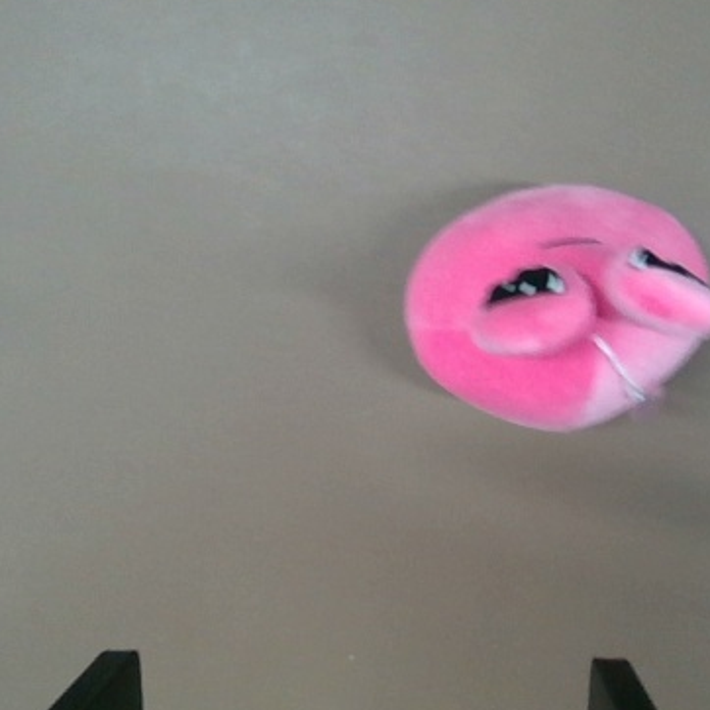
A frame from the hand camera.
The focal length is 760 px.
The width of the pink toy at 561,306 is 18.6 centimeters.
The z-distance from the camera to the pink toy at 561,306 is 36.6 centimeters.
